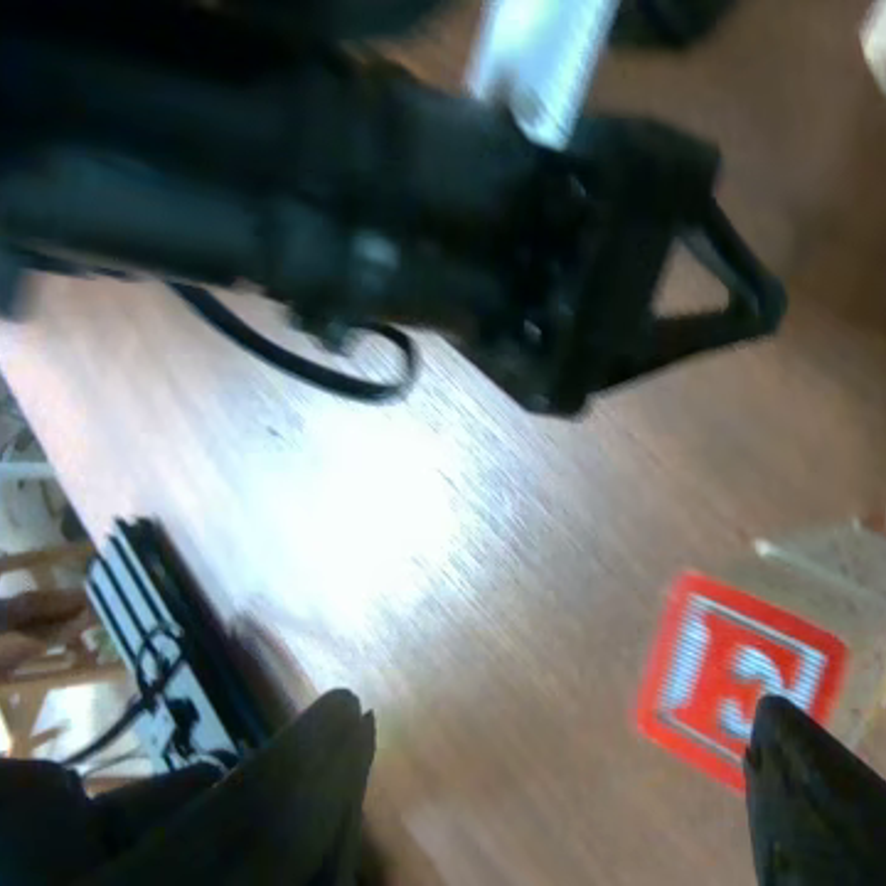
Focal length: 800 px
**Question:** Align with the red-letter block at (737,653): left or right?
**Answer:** The red-letter block at (737,653)? right.

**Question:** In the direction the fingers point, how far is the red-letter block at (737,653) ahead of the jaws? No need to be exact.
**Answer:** 1 in.

